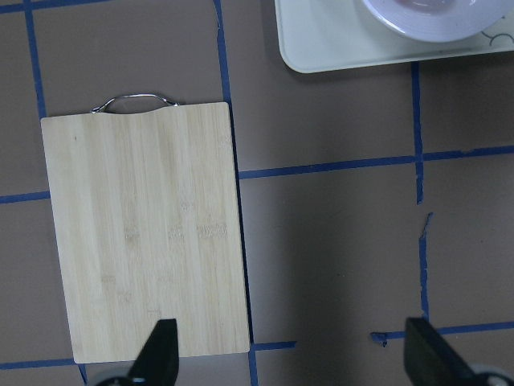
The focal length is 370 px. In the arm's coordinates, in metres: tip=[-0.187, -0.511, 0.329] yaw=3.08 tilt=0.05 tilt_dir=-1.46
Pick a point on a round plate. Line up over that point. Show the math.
Round plate: at (427, 20)
Going straight down, the gripper lands at: (273, 221)
Error right in the image: about 0.196 m
Error up in the image: about 0.248 m
Image right, in the arm's axes = (cos(yaw), sin(yaw)) = (cos(3.08), sin(3.08)) = (-0.998, 0.062)
Image up, in the arm's axes = (-sin(yaw), cos(yaw)) = (-0.062, -0.998)
Move = error right * image right + error up * image up = 0.196 * (-0.998, 0.062) + 0.248 * (-0.062, -0.998) = (-0.211, -0.235) m
Goal = tip + move = (-0.187, -0.511) + (-0.211, -0.235) = (-0.398, -0.746) m
Length of the move = sqrt((-0.211)^2 + (-0.235)^2) = 0.316 m
Lined up before moving (within 0.02 m)? 0.316 >= 0.02, so no
